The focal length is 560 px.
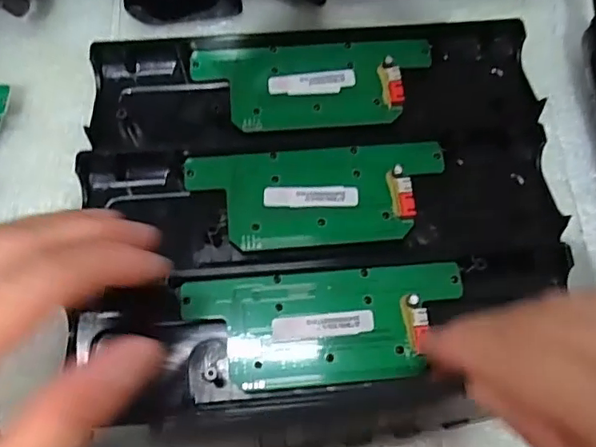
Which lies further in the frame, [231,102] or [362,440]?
[231,102]

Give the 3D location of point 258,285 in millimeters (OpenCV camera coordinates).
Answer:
(-20, 31, 279)

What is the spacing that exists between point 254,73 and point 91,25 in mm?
113

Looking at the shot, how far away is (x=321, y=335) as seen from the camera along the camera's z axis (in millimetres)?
271

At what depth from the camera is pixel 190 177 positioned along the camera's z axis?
0.300 meters

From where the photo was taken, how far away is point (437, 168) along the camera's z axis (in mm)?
305

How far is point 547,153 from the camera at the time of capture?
321mm

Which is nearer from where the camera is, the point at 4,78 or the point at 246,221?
the point at 246,221

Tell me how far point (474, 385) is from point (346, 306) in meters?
0.092

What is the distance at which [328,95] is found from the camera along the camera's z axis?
319mm

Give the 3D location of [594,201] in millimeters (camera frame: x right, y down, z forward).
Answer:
(163, -12, 310)

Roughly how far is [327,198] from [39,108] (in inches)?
6.92

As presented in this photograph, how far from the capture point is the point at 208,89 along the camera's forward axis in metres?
0.319

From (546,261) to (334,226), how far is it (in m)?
0.108

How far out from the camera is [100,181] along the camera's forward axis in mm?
297

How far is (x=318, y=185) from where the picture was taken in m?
0.299

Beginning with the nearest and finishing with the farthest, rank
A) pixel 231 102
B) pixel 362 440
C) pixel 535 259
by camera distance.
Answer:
pixel 362 440 < pixel 535 259 < pixel 231 102

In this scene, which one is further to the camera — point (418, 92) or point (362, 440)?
point (418, 92)

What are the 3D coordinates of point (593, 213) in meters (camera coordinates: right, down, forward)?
(0.161, -0.006, 0.307)

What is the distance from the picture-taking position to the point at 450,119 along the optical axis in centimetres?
31.7

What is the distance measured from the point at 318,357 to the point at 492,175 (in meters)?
0.139

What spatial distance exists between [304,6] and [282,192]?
0.133 metres

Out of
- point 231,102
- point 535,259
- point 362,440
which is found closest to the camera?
point 362,440
